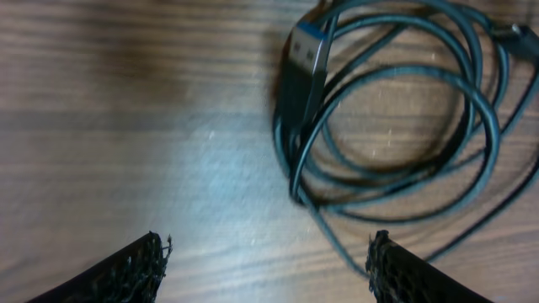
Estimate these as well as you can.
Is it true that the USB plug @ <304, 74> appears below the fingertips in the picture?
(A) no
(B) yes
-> (A) no
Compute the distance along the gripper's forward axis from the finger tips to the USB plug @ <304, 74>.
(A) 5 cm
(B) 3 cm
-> (B) 3 cm
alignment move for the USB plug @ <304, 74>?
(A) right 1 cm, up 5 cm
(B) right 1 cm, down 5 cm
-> (A) right 1 cm, up 5 cm
